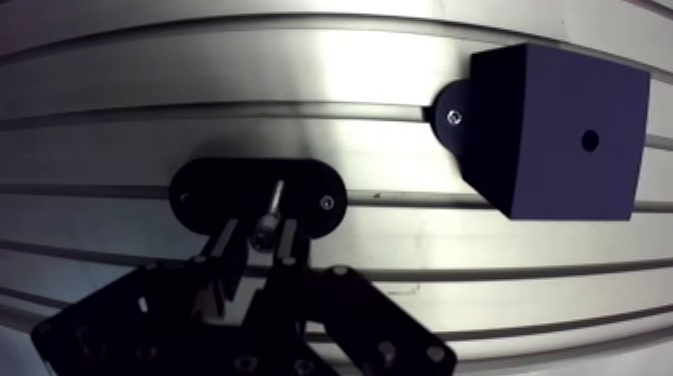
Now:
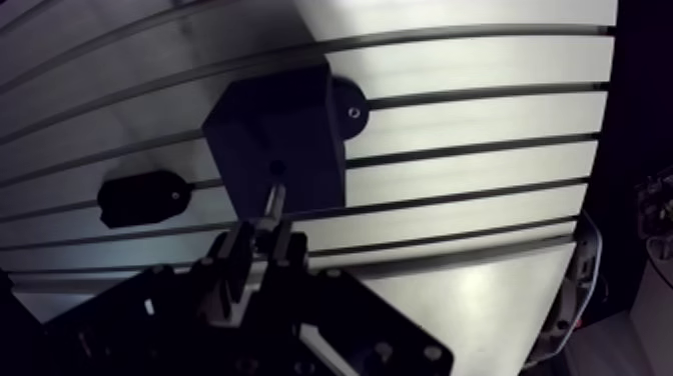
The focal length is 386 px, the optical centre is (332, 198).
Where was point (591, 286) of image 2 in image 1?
out of view
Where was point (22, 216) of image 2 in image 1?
[12, 190]
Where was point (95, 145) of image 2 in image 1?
[211, 88]
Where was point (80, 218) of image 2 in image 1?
[112, 215]
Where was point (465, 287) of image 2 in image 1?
out of view
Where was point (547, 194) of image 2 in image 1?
out of view
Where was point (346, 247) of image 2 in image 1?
[505, 330]
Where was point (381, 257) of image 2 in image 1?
[540, 345]
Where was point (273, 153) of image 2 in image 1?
[593, 117]
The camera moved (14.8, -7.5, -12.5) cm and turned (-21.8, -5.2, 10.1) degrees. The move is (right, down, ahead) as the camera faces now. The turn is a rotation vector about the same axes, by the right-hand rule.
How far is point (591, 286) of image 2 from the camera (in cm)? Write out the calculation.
In image 1: out of view, so can't triangulate
Depth ~ 37.6 cm
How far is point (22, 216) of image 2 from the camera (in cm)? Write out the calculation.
In image 1: (12, 190)
Lens distortion: too large to triangulate
Depth ~ 36.3 cm
